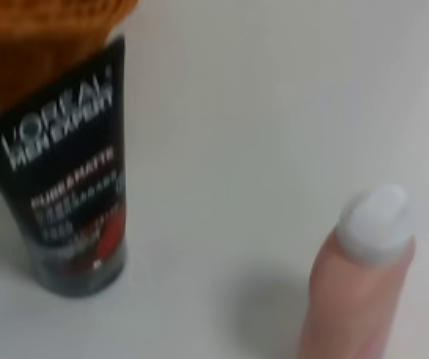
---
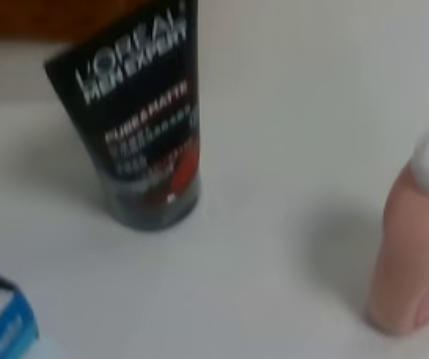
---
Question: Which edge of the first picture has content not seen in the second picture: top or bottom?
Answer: top

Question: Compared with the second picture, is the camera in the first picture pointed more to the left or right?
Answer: right

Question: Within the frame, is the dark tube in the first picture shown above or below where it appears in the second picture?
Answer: below

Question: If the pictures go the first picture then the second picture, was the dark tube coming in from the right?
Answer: no

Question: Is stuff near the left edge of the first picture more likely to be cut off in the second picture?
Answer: no

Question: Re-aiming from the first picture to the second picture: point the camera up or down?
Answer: down

